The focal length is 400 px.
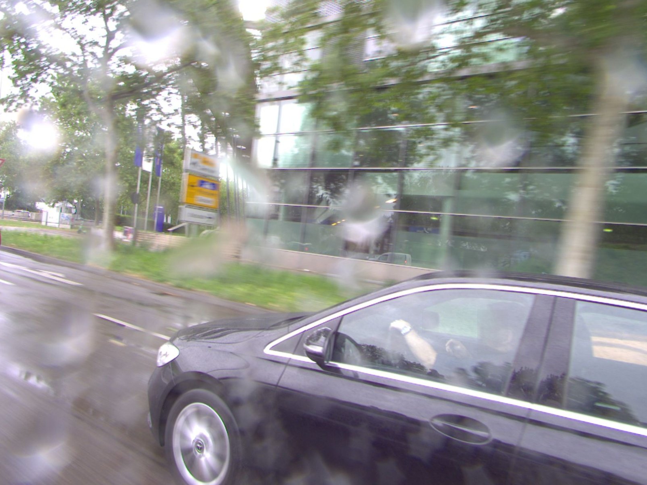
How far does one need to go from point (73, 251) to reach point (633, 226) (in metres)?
20.4

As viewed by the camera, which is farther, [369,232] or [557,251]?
[369,232]

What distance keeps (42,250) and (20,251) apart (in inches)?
31.8

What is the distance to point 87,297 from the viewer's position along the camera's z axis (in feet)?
26.9

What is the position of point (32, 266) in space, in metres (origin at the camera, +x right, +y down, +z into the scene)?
(-8.72, 0.70, 11.81)

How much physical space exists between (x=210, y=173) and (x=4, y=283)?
6.50m

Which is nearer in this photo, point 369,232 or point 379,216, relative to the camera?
point 379,216

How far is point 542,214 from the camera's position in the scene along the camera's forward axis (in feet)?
52.6

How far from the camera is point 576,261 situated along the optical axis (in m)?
7.48

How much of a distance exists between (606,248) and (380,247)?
80.9 feet

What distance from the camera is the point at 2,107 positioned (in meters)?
16.8

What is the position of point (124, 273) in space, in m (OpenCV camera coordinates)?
(-5.96, 0.89, 11.82)

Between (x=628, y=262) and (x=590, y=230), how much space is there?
9.48 m

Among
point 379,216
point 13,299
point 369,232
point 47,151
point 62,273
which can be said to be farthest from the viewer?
point 47,151

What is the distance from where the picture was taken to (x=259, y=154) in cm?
1339

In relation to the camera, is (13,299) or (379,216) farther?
(379,216)

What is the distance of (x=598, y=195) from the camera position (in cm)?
732

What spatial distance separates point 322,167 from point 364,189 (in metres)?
7.51

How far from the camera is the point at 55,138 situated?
133 feet

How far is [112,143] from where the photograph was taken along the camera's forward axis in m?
14.8

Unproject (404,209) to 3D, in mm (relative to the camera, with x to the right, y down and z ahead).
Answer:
(3807, -1518, 18971)

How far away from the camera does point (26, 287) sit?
827 cm

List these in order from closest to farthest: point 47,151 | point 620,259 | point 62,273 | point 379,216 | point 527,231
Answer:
1. point 62,273
2. point 620,259
3. point 527,231
4. point 379,216
5. point 47,151
